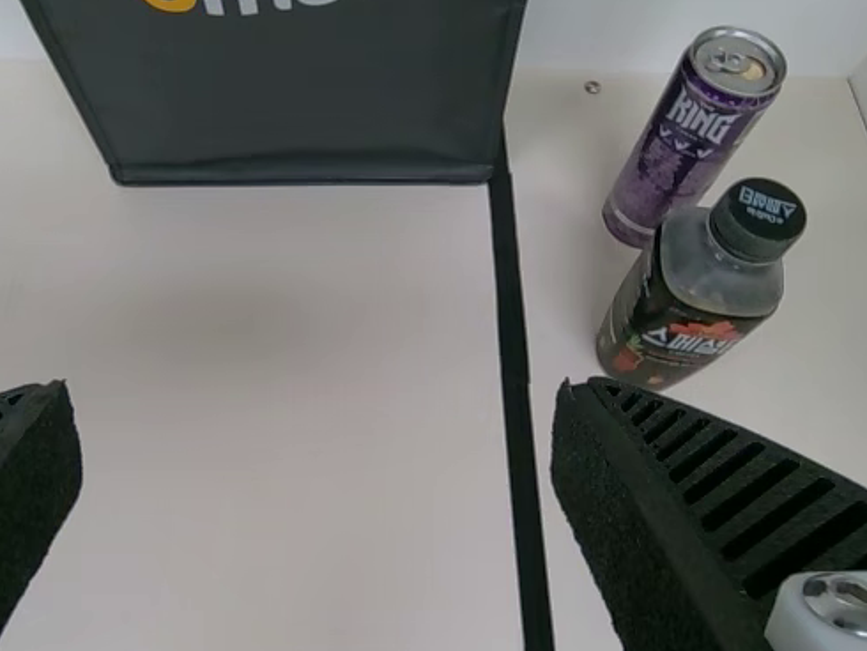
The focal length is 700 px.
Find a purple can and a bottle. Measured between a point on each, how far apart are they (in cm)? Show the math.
Purple can: at (728, 76), depth ≈ 38.8 cm
Bottle: at (705, 283), depth ≈ 35.7 cm
Difference in the image plane ≈ 12.3 cm
Depth difference = 38.8 - 35.7 = 3.1 cm
Straight-line distance = √(difference in the image plane² + depth difference²) = √(12.3² + 3.1²) = 12.7 cm
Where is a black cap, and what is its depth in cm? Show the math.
Position in the image: (759, 214)
Opposite edges: (730, 251), (786, 187)
Size in pixels = √((786 - 730)² + (251 - 187)²) = 85 px
Physical size ≈ 4.1 cm
Distance = focal length × physical size / size in pixels = 700 × 4.1 / 85 = 33.8 cm
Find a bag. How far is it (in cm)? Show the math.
Position in the image: (220, 55)
Opposite edges: (52, 57), (512, 57)
Size in pixels = 512 - 52 = 460 px
Physical size ≈ 28.1 cm
Distance = focal length × physical size / size in pixels = 700 × 28.1 / 460 = 42.8 cm
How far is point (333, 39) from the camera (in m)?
0.401
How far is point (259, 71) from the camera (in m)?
0.422
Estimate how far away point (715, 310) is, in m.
0.363
